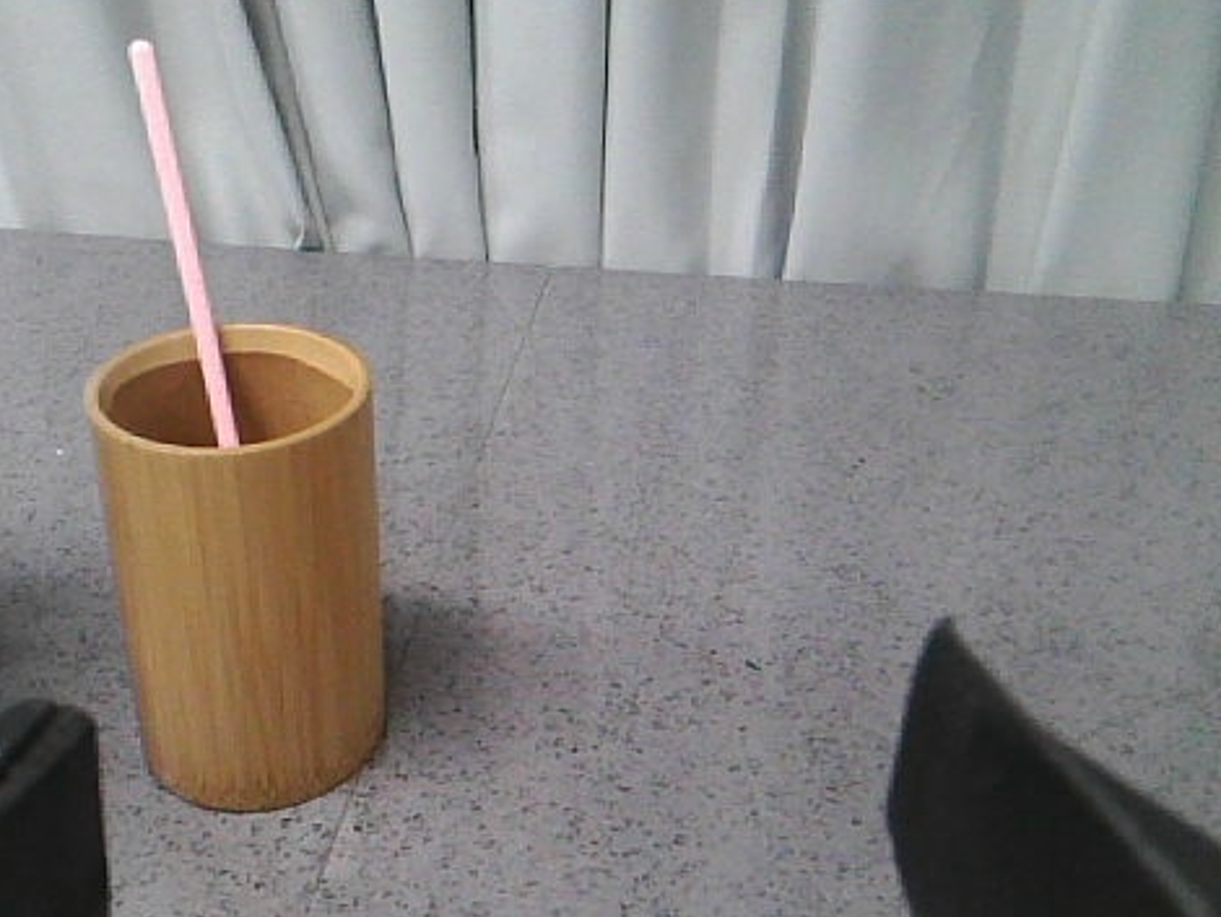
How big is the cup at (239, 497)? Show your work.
Real size ~ 14.8 cm
Opposite edges: (221, 331), (274, 806)
Size in the image = sqrt((274 - 221)**2 + (806 - 331)**2) = 478 px
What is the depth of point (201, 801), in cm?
39.9
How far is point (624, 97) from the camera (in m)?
0.72
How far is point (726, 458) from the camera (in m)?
0.58
